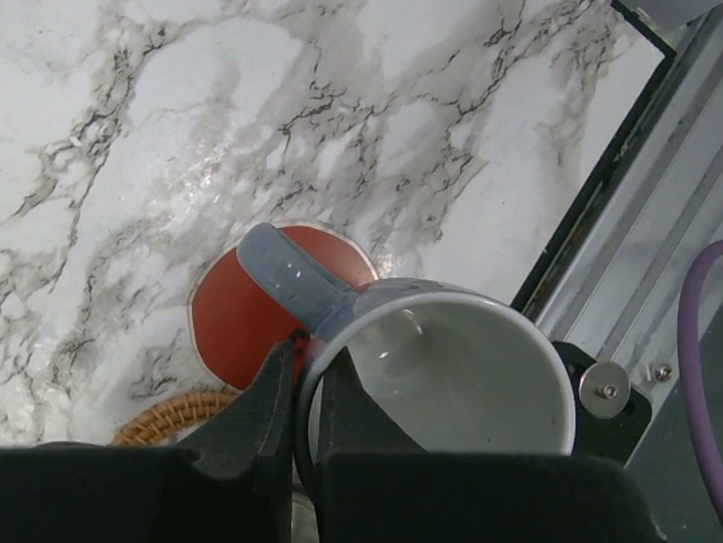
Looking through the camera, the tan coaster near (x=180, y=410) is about 222 mm away.
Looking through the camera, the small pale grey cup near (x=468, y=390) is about 162 mm away.
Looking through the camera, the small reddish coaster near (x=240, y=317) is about 234 mm away.
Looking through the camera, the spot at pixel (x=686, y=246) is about 294 mm away.
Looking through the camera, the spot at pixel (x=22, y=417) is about 211 mm away.
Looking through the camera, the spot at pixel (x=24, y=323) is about 211 mm away.
